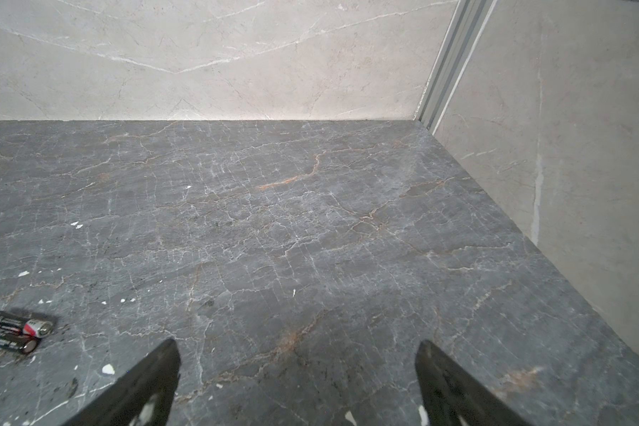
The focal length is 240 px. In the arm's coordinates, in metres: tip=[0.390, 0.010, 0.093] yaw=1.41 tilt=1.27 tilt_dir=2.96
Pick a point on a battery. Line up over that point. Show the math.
Battery: pixel (26, 326)
Spot straight below the gripper: (289, 399)
Offset right in the picture ≈ -0.185 m
Offset up in the picture ≈ 0.037 m
Picture right, in the arm's axes = (cos(yaw), sin(yaw)) = (cos(1.41), sin(1.41)) = (0.160, 0.987)
Picture up, in the arm's axes = (-sin(yaw), cos(yaw)) = (-0.987, 0.160)
Move = offset right × picture right + offset up × picture up = -0.185 × (0.160, 0.987) + 0.037 × (-0.987, 0.160) = (-0.066, -0.177) m
Goal = tip + move = (0.390, 0.010) + (-0.066, -0.177) = (0.324, -0.167) m
Distance to move = √((-0.066)² + (-0.177)²) = 0.189 m
Already lined up (within 0.02 m)? 0.189 ≥ 0.02, so no
